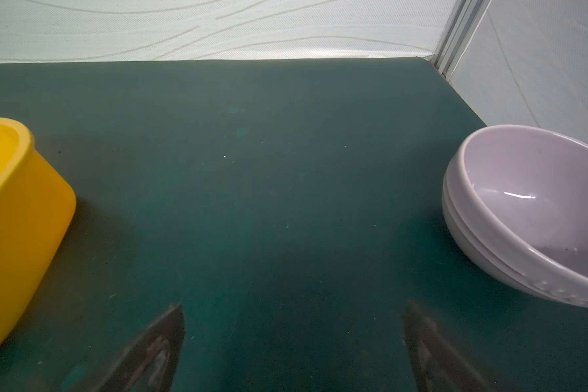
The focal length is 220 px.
<question>Suppose you drive the end effector forward by 6cm. Would you still come up short of the lilac bowl at column 514, row 209? Format: JSON</question>
<answer>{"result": true}</answer>
<question>distance left right from fingers to the lilac bowl at column 514, row 209? Use cm. Format: JSON Positive means right.</question>
<answer>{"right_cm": 18.5}</answer>
